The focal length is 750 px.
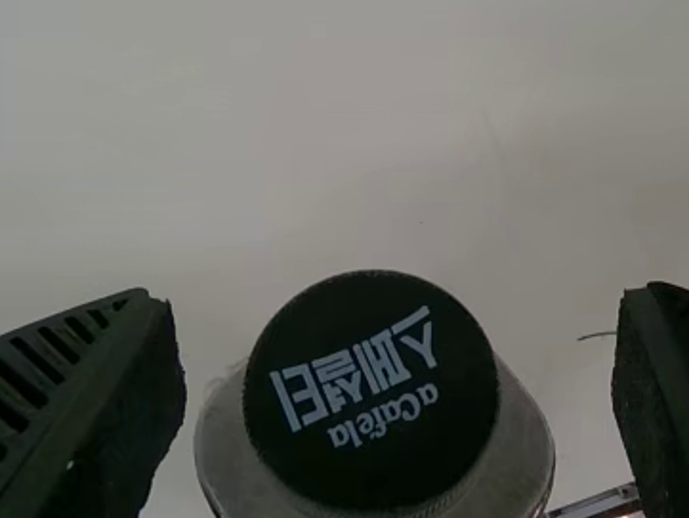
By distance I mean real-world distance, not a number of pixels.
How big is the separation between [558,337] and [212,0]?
0.745 feet

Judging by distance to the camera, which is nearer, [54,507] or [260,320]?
[54,507]

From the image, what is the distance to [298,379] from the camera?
0.12 meters

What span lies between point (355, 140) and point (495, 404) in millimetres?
229

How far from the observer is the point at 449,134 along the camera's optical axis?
329 mm

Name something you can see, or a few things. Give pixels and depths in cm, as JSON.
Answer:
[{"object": "dark cap", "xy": [373, 396], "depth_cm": 11.4}]

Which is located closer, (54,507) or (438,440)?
(54,507)

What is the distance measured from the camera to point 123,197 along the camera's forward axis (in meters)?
0.32

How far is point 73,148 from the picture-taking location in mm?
335

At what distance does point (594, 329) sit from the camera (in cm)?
28.7

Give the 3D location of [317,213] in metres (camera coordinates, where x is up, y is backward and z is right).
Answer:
(0.019, -0.316, -0.010)

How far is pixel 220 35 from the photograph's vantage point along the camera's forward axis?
0.36 metres

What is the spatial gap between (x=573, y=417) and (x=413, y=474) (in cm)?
18.3

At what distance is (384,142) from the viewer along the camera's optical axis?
328 millimetres

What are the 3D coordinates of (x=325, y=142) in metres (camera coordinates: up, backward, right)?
(0.051, -0.330, -0.008)

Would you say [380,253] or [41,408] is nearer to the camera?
[41,408]

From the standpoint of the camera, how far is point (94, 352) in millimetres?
108
